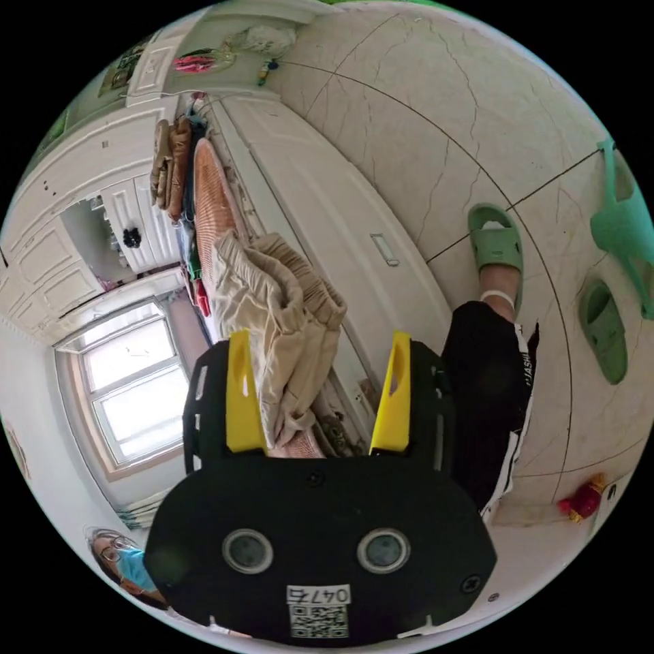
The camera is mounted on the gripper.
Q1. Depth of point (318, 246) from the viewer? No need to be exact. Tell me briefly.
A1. Around 339 mm.

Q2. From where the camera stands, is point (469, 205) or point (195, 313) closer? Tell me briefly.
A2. Point (469, 205).

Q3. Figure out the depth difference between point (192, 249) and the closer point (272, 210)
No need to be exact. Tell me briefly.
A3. About 360 mm further away.

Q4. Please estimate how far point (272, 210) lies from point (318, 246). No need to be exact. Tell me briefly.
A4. Somewhere around 111 mm.

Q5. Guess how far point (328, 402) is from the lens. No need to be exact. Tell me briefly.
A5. About 249 mm.

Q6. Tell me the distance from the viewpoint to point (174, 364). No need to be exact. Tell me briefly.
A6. The camera is 1937 mm from point (174, 364).

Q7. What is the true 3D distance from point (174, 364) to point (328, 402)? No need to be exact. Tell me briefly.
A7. The distance is about 2570 mm.

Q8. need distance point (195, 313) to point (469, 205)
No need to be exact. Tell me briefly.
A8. Roughly 2685 mm in a straight line.

